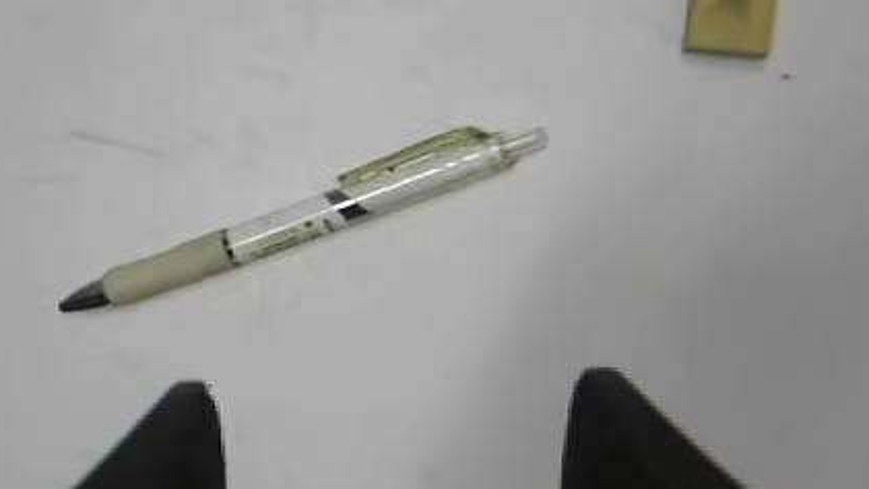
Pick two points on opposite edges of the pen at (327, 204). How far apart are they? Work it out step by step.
Physical size ≈ 14.3 cm
Opposite edges: (60, 302), (541, 127)
Size in pixels = √((541 − 60)² + (302 − 127)²) = 512 px
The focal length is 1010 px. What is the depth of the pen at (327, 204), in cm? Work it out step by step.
Depth = focal length × physical size ÷ size in pixels = 1010 × 14.3 ÷ 512 = 28.2 cm
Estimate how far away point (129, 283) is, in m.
0.284
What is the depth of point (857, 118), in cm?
27.0
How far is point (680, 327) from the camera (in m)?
0.278
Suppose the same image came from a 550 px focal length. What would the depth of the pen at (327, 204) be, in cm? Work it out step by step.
Depth = focal length × physical size ÷ size in pixels = 550 × 14.3 ÷ 512 = 15.4 cm
